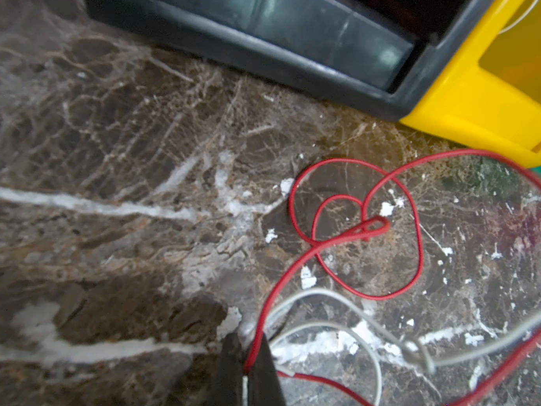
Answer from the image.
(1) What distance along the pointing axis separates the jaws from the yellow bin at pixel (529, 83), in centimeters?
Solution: Around 10.8cm
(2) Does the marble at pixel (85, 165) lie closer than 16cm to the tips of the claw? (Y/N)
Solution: Y
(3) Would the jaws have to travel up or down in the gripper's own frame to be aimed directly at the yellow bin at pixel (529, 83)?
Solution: Up
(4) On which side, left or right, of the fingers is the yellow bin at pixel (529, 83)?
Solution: Right
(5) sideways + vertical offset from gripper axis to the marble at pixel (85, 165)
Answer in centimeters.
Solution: 5.2cm left, then 5.8cm up
